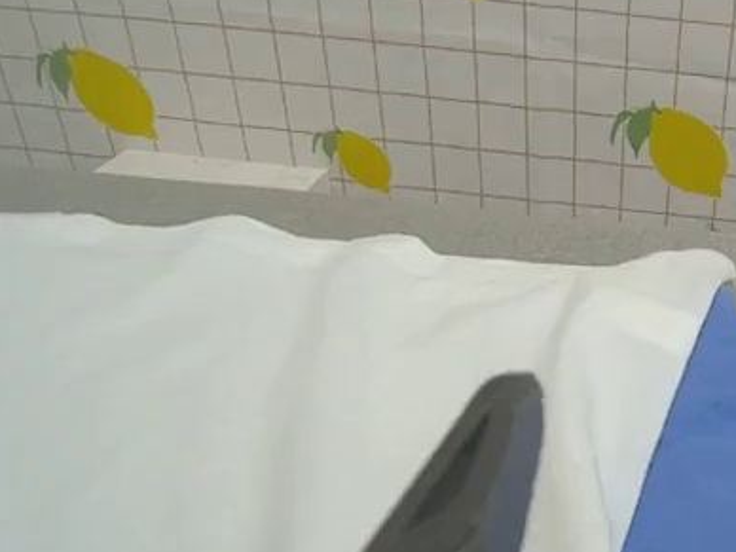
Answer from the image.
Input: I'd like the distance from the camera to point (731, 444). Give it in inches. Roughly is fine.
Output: 10 in
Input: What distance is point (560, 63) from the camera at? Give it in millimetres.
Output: 908 mm
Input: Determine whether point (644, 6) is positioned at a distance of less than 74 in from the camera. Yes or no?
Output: Yes
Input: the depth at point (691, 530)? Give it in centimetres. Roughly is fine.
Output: 23 cm
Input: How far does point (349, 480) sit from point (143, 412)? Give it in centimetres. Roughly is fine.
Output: 8 cm
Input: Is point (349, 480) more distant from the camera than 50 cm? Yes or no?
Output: No
